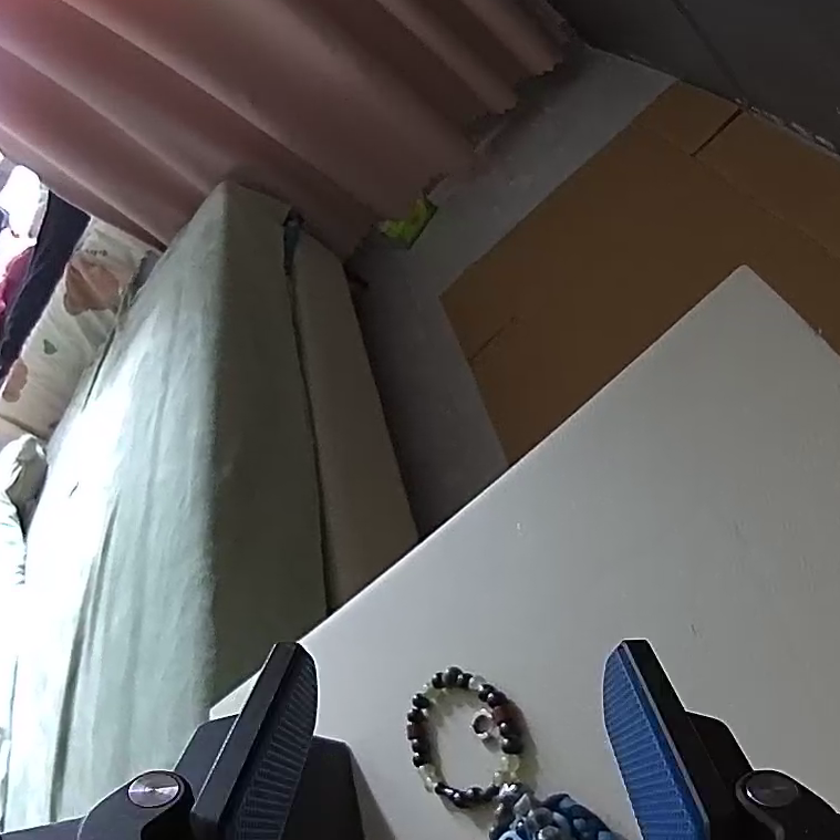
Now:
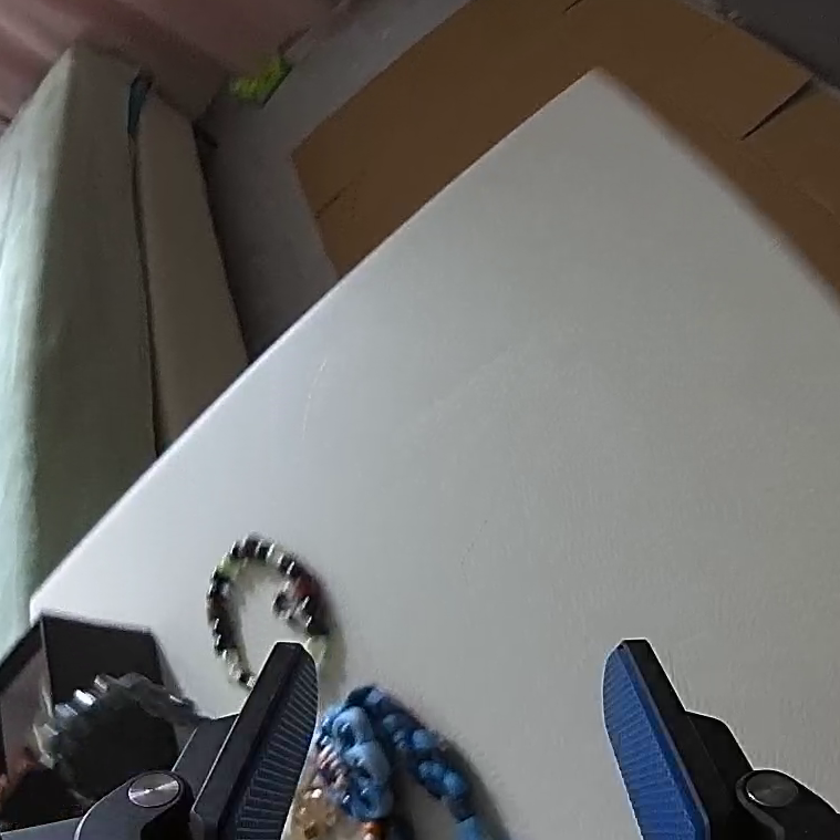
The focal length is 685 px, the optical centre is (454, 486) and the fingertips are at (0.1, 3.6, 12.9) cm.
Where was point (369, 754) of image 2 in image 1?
out of view
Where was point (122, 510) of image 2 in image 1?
[314, 636]
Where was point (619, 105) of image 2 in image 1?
[758, 290]
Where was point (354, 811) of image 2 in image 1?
out of view
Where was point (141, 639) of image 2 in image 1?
[334, 749]
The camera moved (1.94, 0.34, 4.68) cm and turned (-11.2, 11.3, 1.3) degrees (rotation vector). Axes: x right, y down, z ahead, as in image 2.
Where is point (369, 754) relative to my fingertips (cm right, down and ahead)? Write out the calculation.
Match in image 1: out of view, so can't triangulate
Estimated depth ~ 18.9 cm
Right of the camera ~ -2.5 cm
Down from the camera ~ 7.8 cm
From the fingertips = (right, down, depth) - fingertips = (-2.5, 7.8, 18.9) - (0.1, 3.6, 12.9) = (-2.6, 4.2, 6.0) cm
Is that point where the fingertips would close? no
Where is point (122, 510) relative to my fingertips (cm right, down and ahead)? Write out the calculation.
Match in image 1: (314, 636)
Lens distortion: too large to triangulate
Estimated depth ~ 33.1 cm
Right of the camera ~ -17.5 cm
Down from the camera ~ 1.3 cm
From the fingertips = (right, down, depth) - fingertips = (-17.5, 1.3, 33.1) - (0.1, 3.6, 12.9) = (-17.6, -2.3, 20.2) cm
Is that point where the fingertips would close? no
